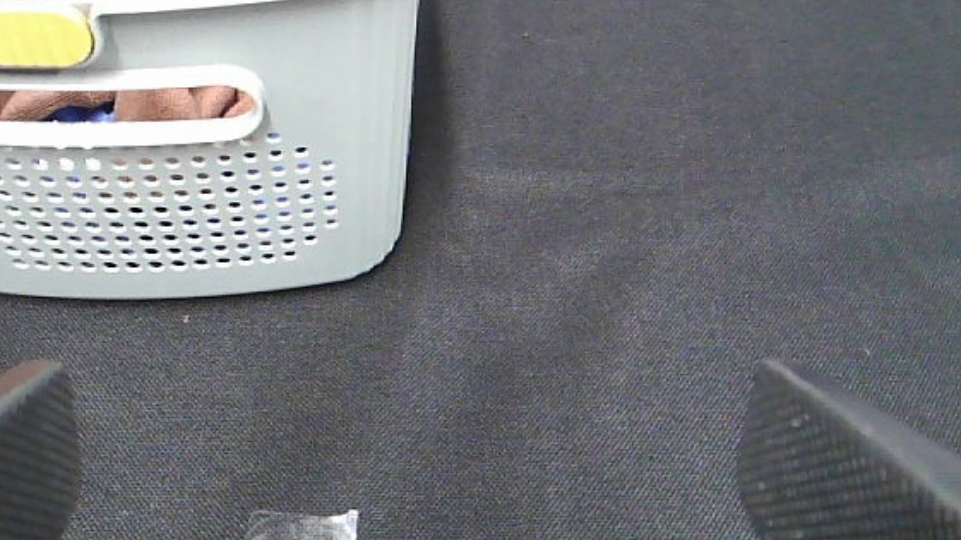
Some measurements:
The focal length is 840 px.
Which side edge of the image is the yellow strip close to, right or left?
left
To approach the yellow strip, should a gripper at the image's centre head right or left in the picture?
left
